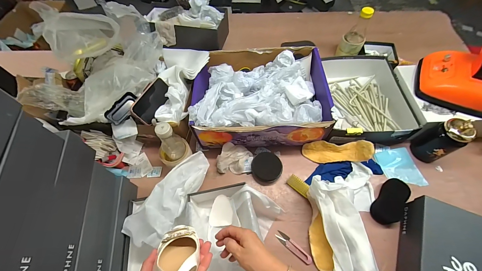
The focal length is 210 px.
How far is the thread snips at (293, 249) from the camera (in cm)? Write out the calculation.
Opposite edges: (277, 231), (312, 262)
True size ≈ 12.2 cm
Size in pixels = sqrt((312 - 277)^2 + (262 - 231)^2) = 47 px
Distance = focal length * true size / size in pixels = 210 * 12.2 / 47 = 54.5 cm
